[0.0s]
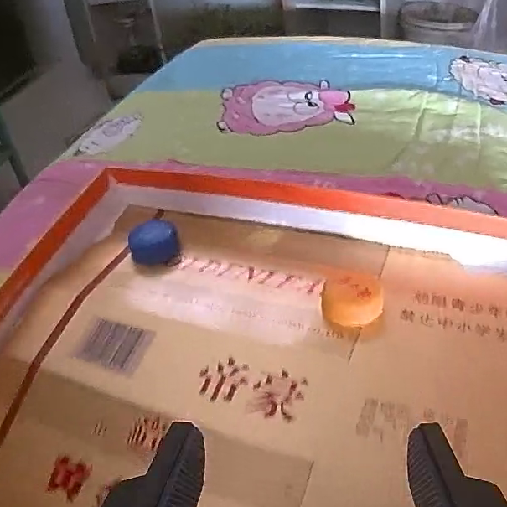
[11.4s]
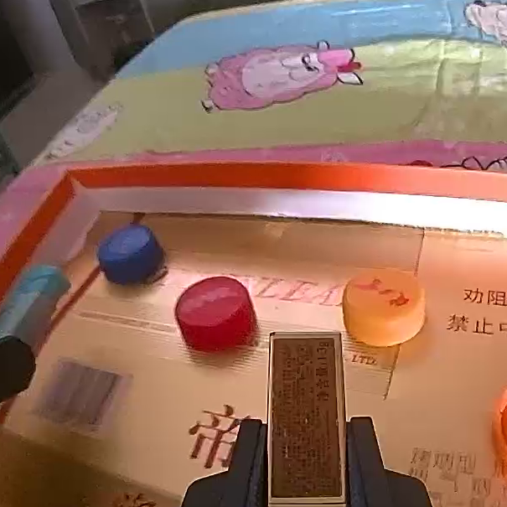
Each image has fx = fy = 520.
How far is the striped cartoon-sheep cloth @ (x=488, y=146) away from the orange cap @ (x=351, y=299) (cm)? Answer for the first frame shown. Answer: Approximately 19.4 cm
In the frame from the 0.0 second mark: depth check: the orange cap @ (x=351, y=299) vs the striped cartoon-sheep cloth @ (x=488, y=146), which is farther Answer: The striped cartoon-sheep cloth
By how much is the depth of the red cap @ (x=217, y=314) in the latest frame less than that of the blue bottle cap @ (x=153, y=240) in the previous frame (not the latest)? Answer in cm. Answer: 9.6 cm
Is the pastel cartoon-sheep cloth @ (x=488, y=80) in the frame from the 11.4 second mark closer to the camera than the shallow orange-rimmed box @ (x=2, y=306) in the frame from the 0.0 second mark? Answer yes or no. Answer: No
